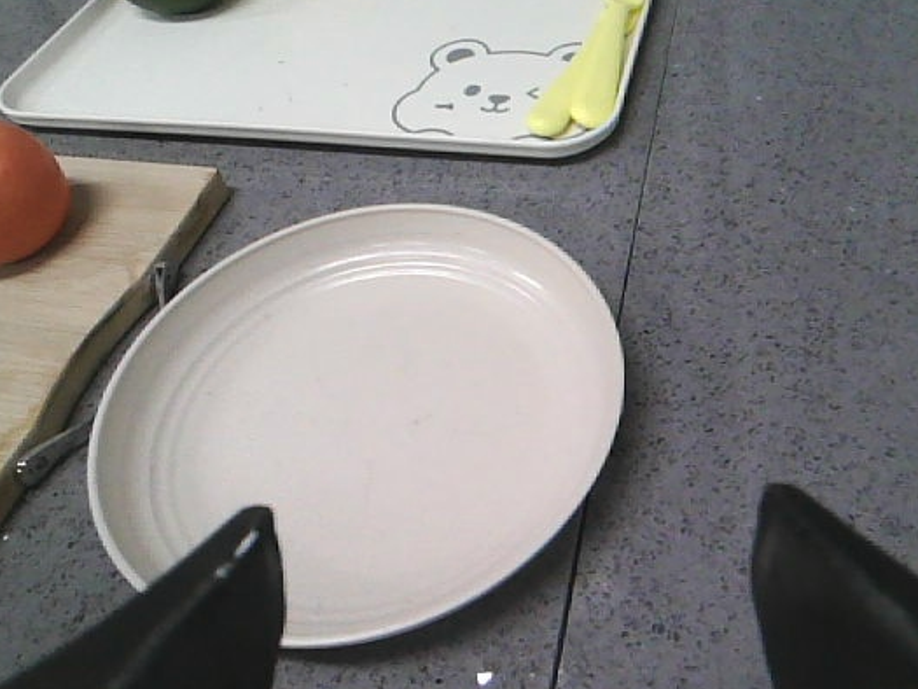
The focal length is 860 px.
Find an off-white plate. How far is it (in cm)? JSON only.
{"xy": [397, 375], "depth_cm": 35.2}
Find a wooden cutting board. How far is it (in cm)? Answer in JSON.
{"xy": [39, 319], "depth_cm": 38.1}
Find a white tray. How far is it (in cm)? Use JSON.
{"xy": [359, 46], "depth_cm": 52.7}
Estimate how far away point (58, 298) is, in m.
0.390
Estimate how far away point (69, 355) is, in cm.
36.4
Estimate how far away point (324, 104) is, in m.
0.489
